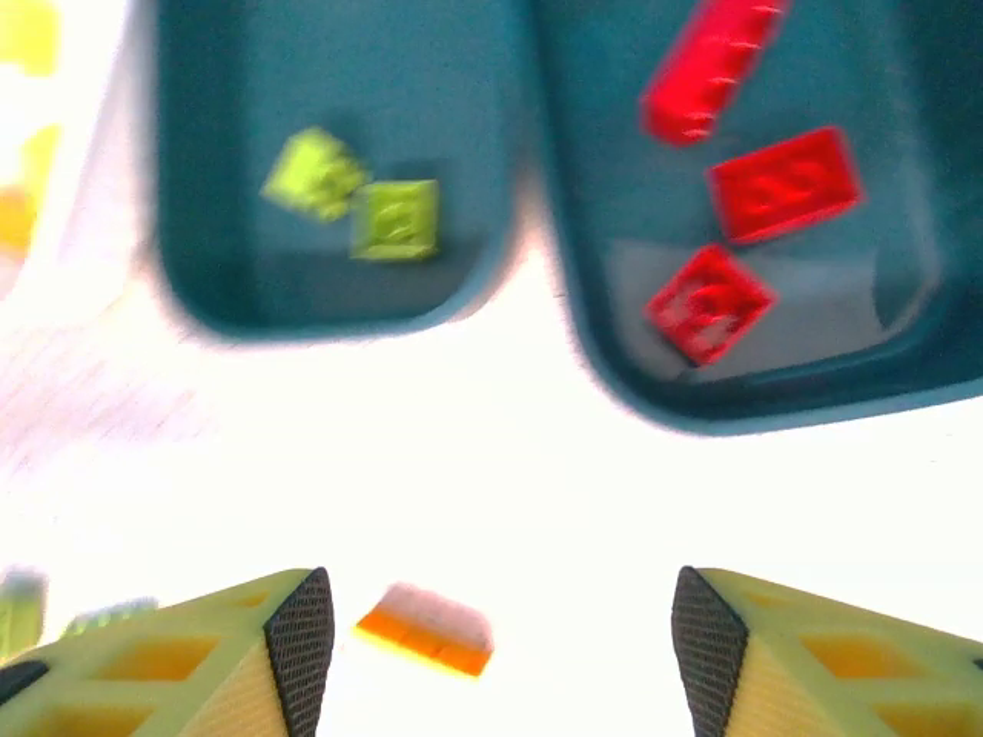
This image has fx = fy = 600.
Query: If this picture were rotated 90 degrees clockwise, which of the orange lego at <418, 622> or the red two-by-four brick at <711, 303> would be further left?
Result: the orange lego
Query: If the picture were flipped upside down, would the small green studded brick at <397, 211> be below the orange lego at <418, 622>?
Result: yes
Query: To find the small green studded brick at <397, 211> in the image after spotting the red two-by-four brick at <711, 303>, should I look right or left?
Result: left
Query: If the red two-by-four brick at <711, 303> were shoved sideways into the small green studded brick at <397, 211>, which side of the red two-by-four brick at <711, 303> would take the hit, right or left, as the camera sees it?
Result: left
